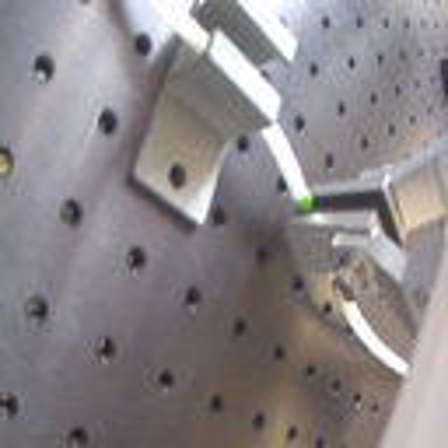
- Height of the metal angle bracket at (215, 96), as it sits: 29mm
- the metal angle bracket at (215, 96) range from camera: 117mm
